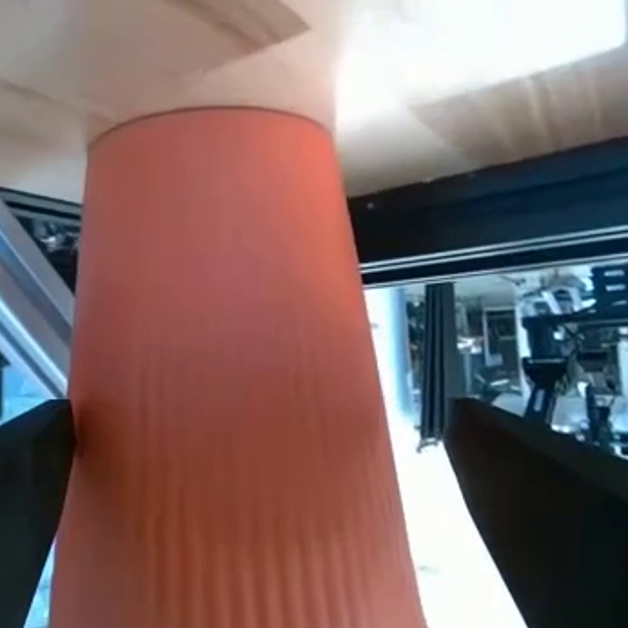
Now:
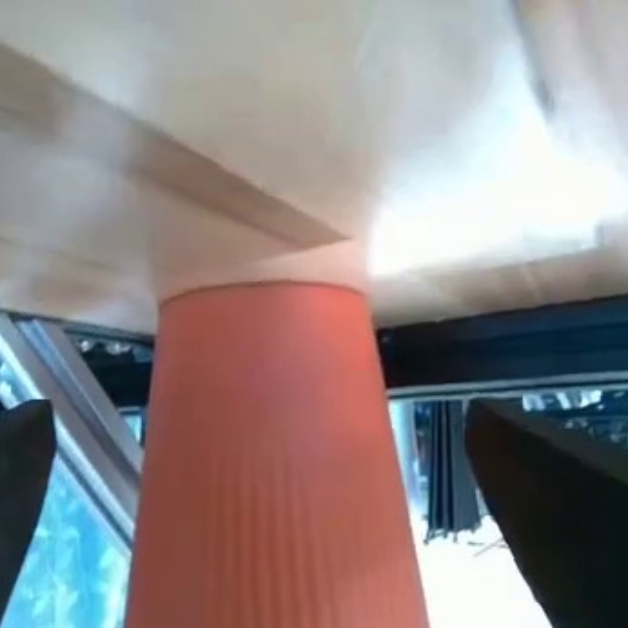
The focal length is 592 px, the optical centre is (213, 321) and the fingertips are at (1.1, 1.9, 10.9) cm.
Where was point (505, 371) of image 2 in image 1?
[502, 233]
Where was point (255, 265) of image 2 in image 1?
[197, 79]
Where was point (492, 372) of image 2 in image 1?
[487, 236]
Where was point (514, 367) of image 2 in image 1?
[512, 228]
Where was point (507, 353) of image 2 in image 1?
[505, 210]
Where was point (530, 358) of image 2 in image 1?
[532, 215]
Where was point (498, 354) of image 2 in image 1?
[495, 213]
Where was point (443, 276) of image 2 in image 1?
[435, 108]
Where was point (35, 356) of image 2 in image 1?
out of view
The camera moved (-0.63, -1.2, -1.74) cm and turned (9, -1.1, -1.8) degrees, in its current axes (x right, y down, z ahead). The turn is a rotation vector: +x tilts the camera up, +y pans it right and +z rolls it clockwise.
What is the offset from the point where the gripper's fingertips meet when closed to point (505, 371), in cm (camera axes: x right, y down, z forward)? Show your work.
In image 1: (502, 233)
Lens distortion: small
With the camera's turn undone = (502, 233) rotated by (-9, 1.1, 1.8) degrees = (514, 335)
Shift in y = 335 - 371 = -36 px
Pixels from centre = 335 - 321 = 14 px
Depth = (focal length * move down - pixels from centre * move ahead) / shift = (592 * (-1.2) - 14 * (-1.74)) / (-36) = (-710.4 - (-24.36)) / (-36) = -686.04 / (-36) = 19.1 cm
Right of the camera = (x - centre x) * depth / focal length = (505 - 213) * 19.1 / 592 = 9.4 cm
Down from the camera = (y - centre y) * depth / focal length = (371 - 321) * 19.1 / 592 = 1.6 cm
From the fingertips = (right, down, depth) - fingertips = (9.4, 1.6, 19.1) - (1.1, 1.9, 10.9) = (8.3, -0.3, 8.2) cm
Is that point where the fingertips would close? no
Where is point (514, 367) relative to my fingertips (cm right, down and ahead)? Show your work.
In image 1: (512, 228)
Lens distortion: small
With the camera's turn undone = (512, 228) rotated by (-9, 1.1, 1.8) degrees = (524, 331)
Shift in y = 331 - 367 = -36 px
Pixels from centre = 331 - 321 = 10 px
Depth = (focal length * move down - pixels from centre * move ahead) / shift = (592 * (-1.2) - 10 * (-1.74)) / (-36) = (-710.4 - (-17.4)) / (-36) = -693 / (-36) = 19.2 cm
Right of the camera = (x - centre x) * depth / focal length = (514 - 213) * 19.2 / 592 = 9.8 cm
Down from the camera = (y - centre y) * depth / focal length = (367 - 321) * 19.2 / 592 = 1.5 cm
From the fingertips = (right, down, depth) - fingertips = (9.8, 1.5, 19.2) - (1.1, 1.9, 10.9) = (8.7, -0.4, 8.3) cm
Is that point where the fingertips would close? no
